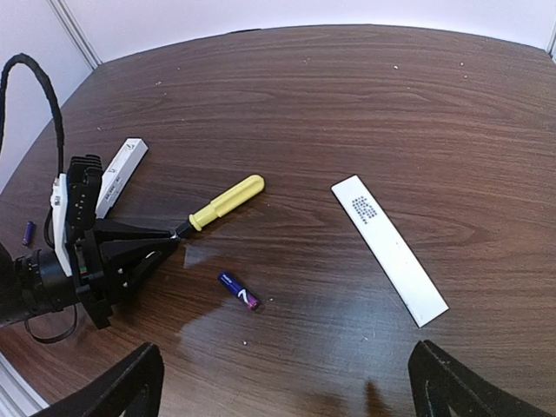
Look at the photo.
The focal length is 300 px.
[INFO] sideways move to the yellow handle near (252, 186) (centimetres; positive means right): -3
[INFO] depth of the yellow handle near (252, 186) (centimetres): 29
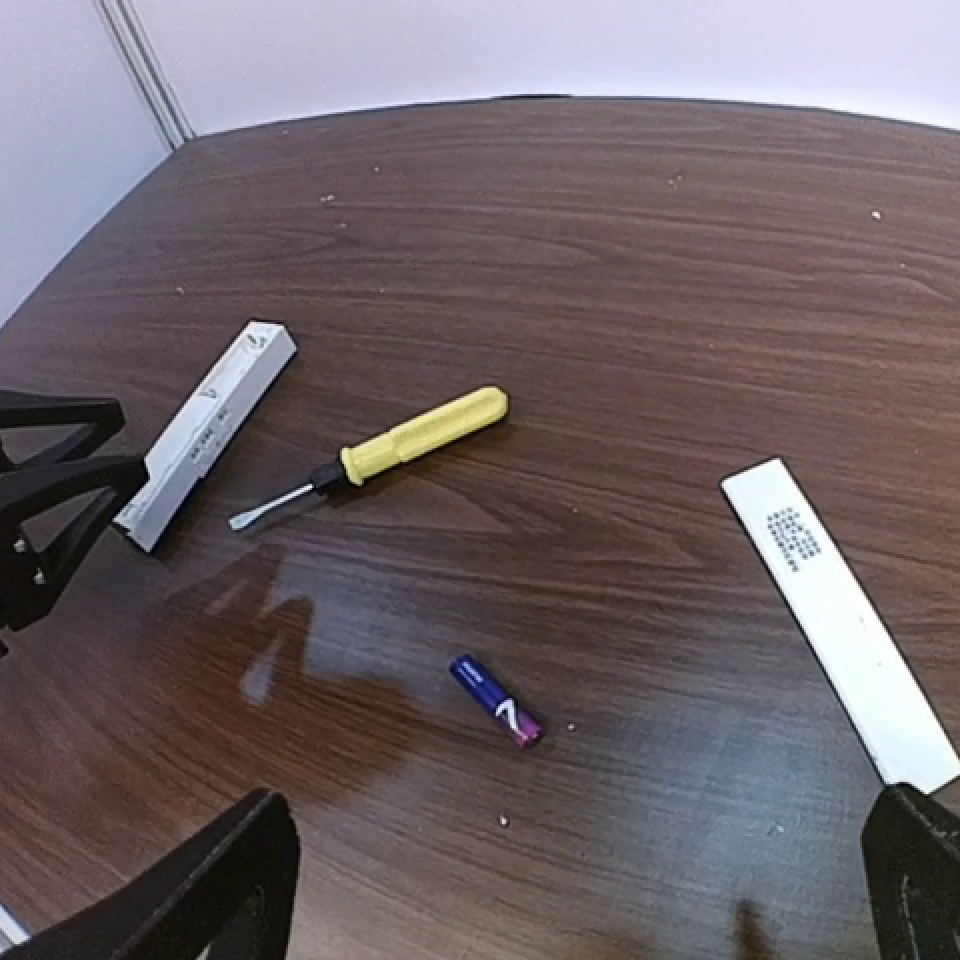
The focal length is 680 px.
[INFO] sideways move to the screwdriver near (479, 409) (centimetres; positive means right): -5
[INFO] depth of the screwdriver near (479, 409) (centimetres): 32
